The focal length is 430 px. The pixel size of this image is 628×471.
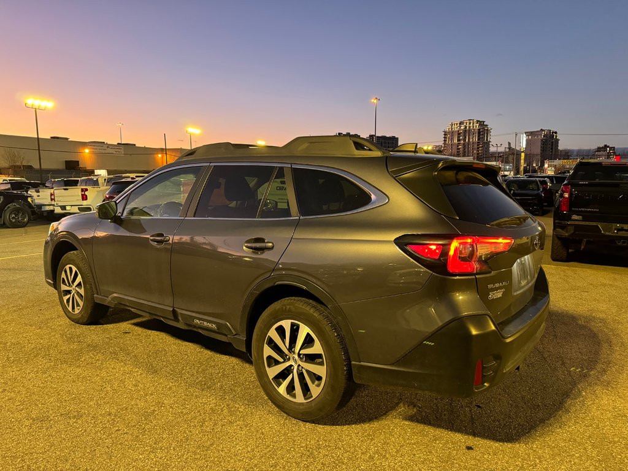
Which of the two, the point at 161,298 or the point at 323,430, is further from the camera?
the point at 161,298

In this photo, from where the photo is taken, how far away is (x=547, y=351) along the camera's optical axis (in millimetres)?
3979

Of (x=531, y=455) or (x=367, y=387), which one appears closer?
(x=531, y=455)

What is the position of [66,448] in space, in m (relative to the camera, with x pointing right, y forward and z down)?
(-1.45, 2.54, 1.24)

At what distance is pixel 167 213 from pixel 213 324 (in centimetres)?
110

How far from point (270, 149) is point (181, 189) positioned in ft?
3.12

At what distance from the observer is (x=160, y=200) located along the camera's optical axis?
156 inches

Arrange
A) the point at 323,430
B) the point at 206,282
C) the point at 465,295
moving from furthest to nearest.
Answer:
the point at 206,282
the point at 323,430
the point at 465,295

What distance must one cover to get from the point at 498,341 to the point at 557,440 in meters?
0.90

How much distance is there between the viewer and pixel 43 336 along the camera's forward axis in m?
4.32

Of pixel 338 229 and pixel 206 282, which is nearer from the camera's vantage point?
pixel 338 229

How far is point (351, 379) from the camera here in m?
2.65

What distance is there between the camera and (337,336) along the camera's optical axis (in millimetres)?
2602

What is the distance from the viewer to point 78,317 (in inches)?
180

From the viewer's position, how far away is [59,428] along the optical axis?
2738 mm

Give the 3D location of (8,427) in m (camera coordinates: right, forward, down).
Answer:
(-1.94, 2.76, 1.22)

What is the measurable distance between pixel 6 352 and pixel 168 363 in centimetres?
156

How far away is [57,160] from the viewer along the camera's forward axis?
7844 centimetres

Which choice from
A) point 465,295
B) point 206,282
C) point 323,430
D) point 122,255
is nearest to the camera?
point 465,295

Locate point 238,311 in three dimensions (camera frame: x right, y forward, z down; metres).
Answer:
(-0.53, 3.08, 0.54)

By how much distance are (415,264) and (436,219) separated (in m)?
0.28

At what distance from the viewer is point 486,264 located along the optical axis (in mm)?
2357

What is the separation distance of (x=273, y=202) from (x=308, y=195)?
0.29 metres
